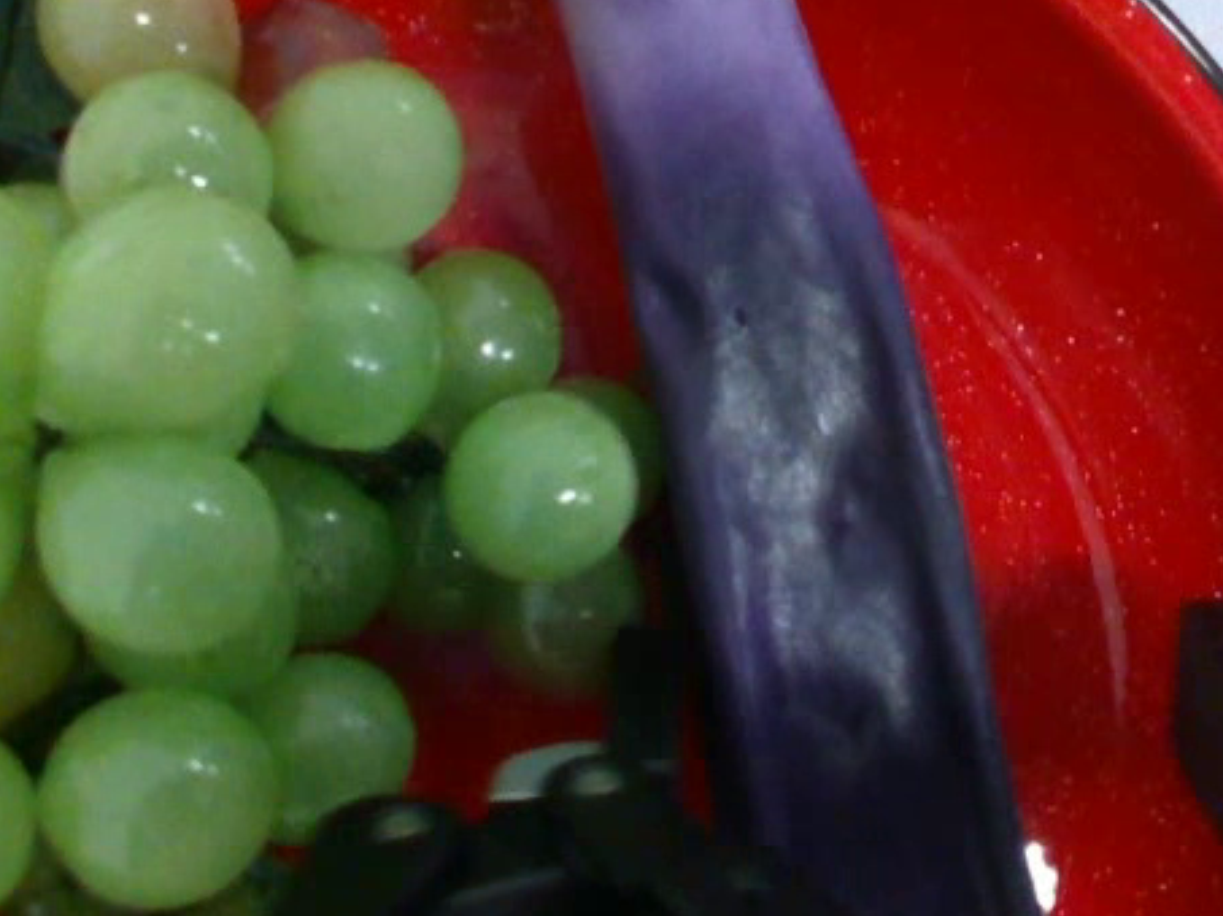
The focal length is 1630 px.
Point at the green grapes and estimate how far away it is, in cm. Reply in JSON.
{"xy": [147, 528], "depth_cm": 14.2}
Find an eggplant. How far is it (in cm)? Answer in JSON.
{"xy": [781, 471], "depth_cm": 17.7}
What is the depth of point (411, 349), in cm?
17.5
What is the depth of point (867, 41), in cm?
20.2
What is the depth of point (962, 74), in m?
0.199
